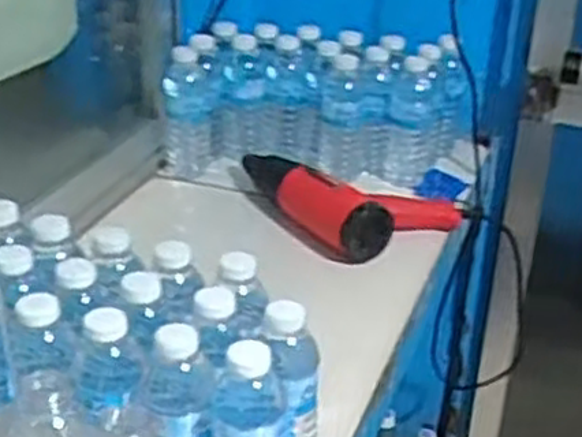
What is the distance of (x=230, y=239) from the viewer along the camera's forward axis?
49.04 inches

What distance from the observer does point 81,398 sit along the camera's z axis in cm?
69.7

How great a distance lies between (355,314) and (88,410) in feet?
2.162

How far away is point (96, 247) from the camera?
0.806 meters

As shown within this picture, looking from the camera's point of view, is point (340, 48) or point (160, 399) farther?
point (340, 48)

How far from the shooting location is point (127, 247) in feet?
2.698

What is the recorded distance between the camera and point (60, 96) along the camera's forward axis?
131.3 centimetres

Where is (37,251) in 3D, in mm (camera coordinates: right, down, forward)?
(-221, 30, 819)

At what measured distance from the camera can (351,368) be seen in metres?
1.361

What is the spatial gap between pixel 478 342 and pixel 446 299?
0.574 ft

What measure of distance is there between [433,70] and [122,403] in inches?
29.75

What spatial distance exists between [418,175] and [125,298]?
0.672 m

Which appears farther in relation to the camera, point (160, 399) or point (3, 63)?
point (3, 63)

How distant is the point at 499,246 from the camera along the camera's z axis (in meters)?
1.451

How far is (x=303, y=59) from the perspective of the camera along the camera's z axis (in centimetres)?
128.2

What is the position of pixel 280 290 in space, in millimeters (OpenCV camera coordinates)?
(-14, 98, 1254)

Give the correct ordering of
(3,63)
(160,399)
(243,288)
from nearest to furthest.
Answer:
(160,399), (243,288), (3,63)

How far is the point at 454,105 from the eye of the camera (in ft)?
4.401

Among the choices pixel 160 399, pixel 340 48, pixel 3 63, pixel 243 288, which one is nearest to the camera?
pixel 160 399

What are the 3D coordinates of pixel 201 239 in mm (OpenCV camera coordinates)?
(-120, 30, 1257)

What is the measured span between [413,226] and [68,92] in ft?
1.684

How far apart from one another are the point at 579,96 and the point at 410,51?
241mm
